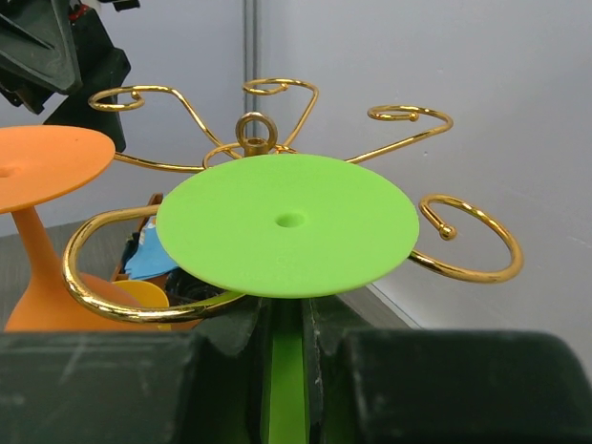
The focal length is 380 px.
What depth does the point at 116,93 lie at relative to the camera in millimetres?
318

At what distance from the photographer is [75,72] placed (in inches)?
9.16

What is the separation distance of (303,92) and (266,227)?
0.65 metres

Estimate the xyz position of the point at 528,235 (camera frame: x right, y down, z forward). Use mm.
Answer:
(245, 14, 393)

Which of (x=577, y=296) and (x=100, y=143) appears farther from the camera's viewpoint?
(x=577, y=296)

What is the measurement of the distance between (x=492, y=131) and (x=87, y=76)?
40.2cm

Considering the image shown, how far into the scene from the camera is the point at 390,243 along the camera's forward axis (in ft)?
0.33

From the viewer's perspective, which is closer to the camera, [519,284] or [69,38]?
[69,38]

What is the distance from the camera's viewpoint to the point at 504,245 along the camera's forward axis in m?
0.42

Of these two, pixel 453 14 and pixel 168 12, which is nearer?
pixel 453 14

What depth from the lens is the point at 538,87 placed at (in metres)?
0.36

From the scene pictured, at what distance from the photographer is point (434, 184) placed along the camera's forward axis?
48.5 cm

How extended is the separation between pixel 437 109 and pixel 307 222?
0.41 m

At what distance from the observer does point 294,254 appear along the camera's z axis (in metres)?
0.10

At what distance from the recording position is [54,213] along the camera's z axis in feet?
2.44

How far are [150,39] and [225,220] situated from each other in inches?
28.62

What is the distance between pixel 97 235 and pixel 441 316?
0.61m

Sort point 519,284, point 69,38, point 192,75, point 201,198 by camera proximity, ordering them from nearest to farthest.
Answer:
point 201,198, point 69,38, point 519,284, point 192,75

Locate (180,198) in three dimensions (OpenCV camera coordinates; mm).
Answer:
(-35, -7, 114)

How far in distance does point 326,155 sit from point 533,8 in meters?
0.38

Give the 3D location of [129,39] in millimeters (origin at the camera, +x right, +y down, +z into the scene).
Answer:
(-305, -334, 680)

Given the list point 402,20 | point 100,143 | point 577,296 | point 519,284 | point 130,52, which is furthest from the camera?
point 130,52

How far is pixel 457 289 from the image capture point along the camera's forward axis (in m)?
0.49
